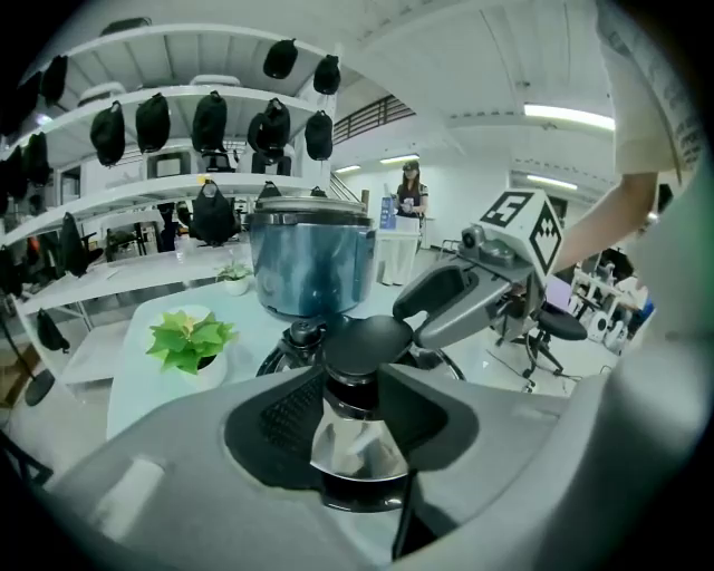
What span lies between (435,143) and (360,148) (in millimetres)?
2133

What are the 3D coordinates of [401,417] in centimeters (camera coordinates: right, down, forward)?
(3.0, 8.2, 8.6)

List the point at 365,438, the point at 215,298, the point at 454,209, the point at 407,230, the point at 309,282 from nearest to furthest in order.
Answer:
the point at 365,438 → the point at 309,282 → the point at 215,298 → the point at 407,230 → the point at 454,209

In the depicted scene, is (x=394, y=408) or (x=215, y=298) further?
(x=215, y=298)

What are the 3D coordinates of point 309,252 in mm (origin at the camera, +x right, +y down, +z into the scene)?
(-63, -47, 248)

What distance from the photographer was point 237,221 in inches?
61.51

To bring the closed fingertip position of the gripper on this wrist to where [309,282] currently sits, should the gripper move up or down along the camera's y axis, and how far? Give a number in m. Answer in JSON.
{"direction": "up", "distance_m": 0.055}

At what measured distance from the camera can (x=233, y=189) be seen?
696 mm

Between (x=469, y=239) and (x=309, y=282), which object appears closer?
(x=469, y=239)

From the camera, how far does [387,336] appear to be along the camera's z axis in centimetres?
15.0

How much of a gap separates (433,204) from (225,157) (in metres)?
4.13

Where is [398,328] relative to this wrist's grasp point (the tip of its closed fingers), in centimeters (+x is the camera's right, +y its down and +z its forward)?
(3.8, -1.0, 4.8)

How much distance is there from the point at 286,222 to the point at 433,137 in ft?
15.03

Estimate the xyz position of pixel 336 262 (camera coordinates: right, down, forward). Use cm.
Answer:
(-2.4, -3.4, 26.8)

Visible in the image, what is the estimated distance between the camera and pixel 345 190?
15.378ft

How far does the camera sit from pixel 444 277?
19.5cm

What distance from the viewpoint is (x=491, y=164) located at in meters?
2.60

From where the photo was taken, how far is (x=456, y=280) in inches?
7.35

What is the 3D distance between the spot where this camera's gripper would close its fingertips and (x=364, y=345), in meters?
0.03

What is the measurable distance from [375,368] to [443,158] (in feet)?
16.18

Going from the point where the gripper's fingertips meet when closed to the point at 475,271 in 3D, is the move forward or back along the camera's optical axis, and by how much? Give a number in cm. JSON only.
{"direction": "forward", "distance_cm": 4.2}

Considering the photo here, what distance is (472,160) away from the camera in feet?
9.29

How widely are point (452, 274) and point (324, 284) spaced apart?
190mm

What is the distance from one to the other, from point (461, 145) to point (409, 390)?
4839 mm

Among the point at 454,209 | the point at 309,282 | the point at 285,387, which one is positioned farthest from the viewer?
the point at 454,209

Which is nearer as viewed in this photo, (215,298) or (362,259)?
(362,259)

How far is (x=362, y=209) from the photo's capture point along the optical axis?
0.29 metres
